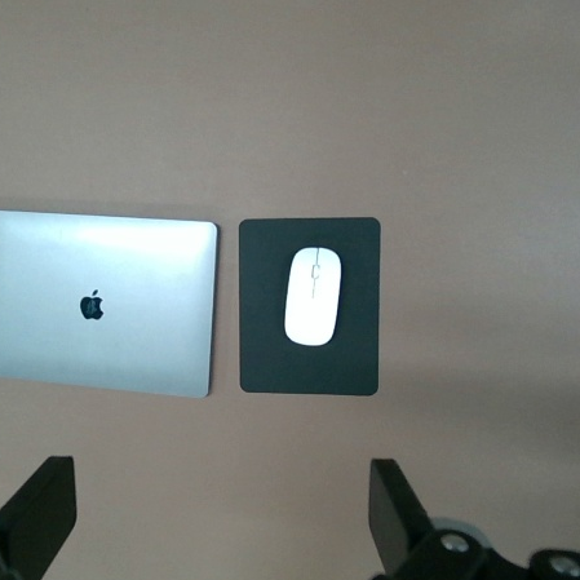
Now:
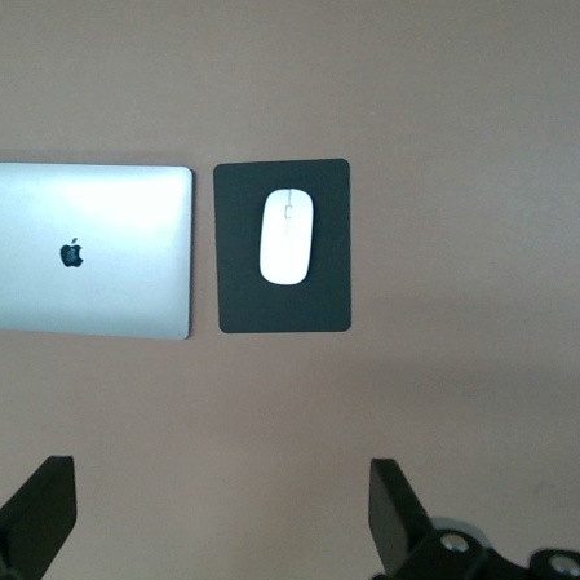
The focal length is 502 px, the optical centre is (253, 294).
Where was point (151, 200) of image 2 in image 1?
[175, 255]
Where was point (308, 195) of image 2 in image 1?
[336, 254]
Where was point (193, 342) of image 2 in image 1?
[212, 401]
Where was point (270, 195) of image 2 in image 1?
[297, 253]
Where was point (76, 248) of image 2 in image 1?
[97, 300]
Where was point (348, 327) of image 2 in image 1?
[374, 391]
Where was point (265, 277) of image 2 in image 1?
[289, 336]
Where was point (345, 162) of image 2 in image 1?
[375, 221]
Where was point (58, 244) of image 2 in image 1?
[79, 296]
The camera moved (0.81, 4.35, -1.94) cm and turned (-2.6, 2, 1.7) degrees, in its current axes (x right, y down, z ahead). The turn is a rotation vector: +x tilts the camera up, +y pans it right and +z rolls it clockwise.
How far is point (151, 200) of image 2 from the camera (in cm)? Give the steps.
Match in image 1: (175, 255)
Lens distortion: small
Corrected for the turn = (175, 255) rotated by (2.6, -2, -1.7) degrees = (155, 234)
Shift in y = 234 - 200 = 34 px
Pixels from centre = 234 - 294 = -60 px
Depth = (focal length * move down - pixels from centre * move ahead) / shift = (502 * 4.35 - (-60) * (-1.94)) / 34 = (2183.7 - 116.4) / 34 = 2067.3 / 34 = 60.8 cm
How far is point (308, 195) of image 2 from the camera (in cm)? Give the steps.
Match in image 1: (336, 254)
Lens distortion: small
Corrected for the turn = (336, 254) rotated by (2.6, -2, -1.7) degrees = (317, 229)
Shift in y = 229 - 195 = 34 px
Pixels from centre = 229 - 294 = -65 px
Depth = (focal length * move down - pixels from centre * move ahead) / shift = (502 * 4.35 - (-65) * (-1.94)) / 34 = (2183.7 - 126.1) / 34 = 2057.6 / 34 = 60.5 cm
